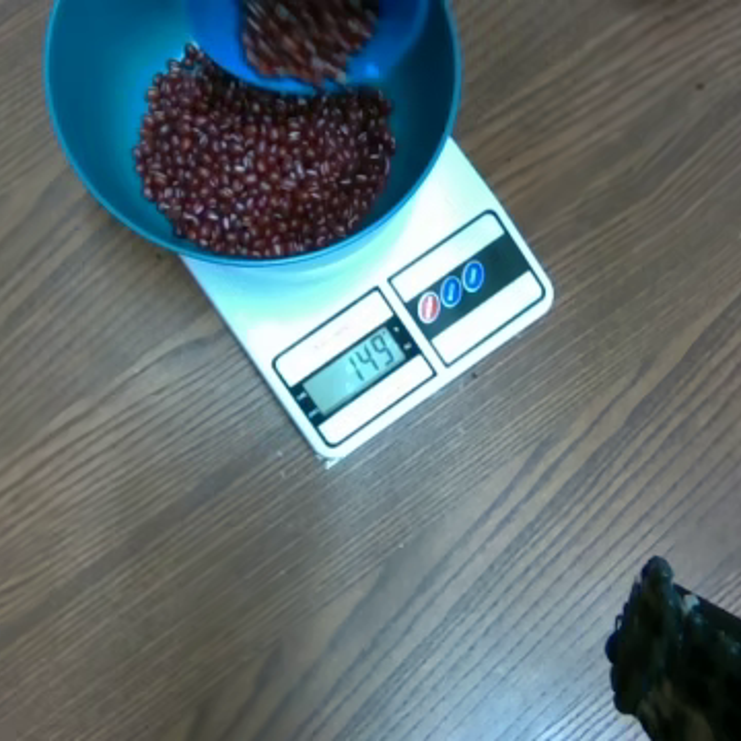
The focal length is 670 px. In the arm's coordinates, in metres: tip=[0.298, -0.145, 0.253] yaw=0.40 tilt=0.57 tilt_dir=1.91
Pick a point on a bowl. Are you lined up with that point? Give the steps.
Bowl: pixel (91, 114)
Spot straight below the gripper: (296, 491)
Error right in the picture ≈ -0.093 m
Error up in the picture ≈ 0.168 m
Picture right, in the arm's axes = (cos(yaw), sin(yaw)) = (cos(0.40), sin(0.40)) = (0.921, 0.389)
Picture up, in the arm's axes = (-sin(yaw), cos(yaw)) = (-0.389, 0.921)
Move = error right × picture right + error up × picture up = -0.093 × (0.921, 0.389) + 0.168 × (-0.389, 0.921) = (-0.151, 0.119) m
Goal = tip + move = (0.298, -0.145) + (-0.151, 0.119) = (0.147, -0.026) m
Length of the move = √((-0.151)² + 0.119²) = 0.192 m
Lined up (within 0.02 m)? 0.192 ≥ 0.02, so no
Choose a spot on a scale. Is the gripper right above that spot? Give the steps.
Scale: pixel (344, 289)
Spot straight below the gripper: (296, 491)
Error right in the picture ≈ 0.023 m
Error up in the picture ≈ 0.104 m
Picture right, in the arm's axes = (cos(yaw), sin(yaw)) = (cos(0.40), sin(0.40)) = (0.921, 0.389)
Picture up, in the arm's axes = (-sin(yaw), cos(yaw)) = (-0.389, 0.921)
Move = error right × picture right + error up × picture up = 0.023 × (0.921, 0.389) + 0.104 × (-0.389, 0.921) = (-0.019, 0.105) m
Goal = tip + move = (0.298, -0.145) + (-0.019, 0.105) = (0.279, -0.040) m
Length of the move = √((-0.019)² + 0.105²) = 0.107 m
Lined up (within 0.02 m)? 0.107 ≥ 0.02, so no
